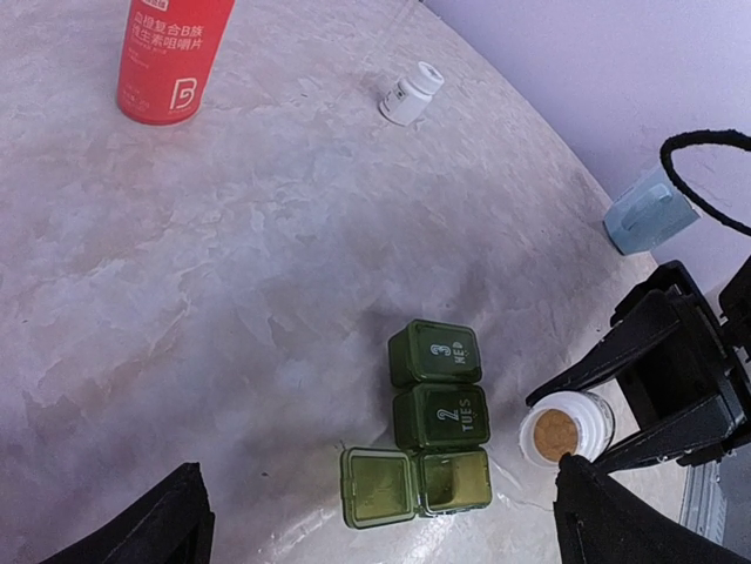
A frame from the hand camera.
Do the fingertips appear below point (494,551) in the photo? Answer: No.
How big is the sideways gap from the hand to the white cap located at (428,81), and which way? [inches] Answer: The lateral offset of the white cap located at (428,81) from the gripper fingertips is 1.5 inches right.
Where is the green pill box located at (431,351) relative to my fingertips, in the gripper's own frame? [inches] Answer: Using the gripper's own axes, the move from the fingertips to the green pill box located at (431,351) is 0.9 inches right, 0.8 inches down and 3.4 inches forward.
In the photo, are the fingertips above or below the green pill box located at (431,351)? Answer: In the photo, the fingertips are below the green pill box located at (431,351).
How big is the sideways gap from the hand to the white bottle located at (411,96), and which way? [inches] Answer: The lateral offset of the white bottle located at (411,96) from the gripper fingertips is 1.0 inches right.
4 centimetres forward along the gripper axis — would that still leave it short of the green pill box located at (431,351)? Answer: Yes.
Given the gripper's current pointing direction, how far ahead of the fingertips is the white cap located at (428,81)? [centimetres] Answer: Measured along the approach axis, the fingertips are short of the white cap located at (428,81) by 25.8 centimetres.
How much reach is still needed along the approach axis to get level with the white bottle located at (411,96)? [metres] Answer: Looking down the gripper's axis, the fingertips are behind the white bottle located at (411,96) by 0.263 metres.
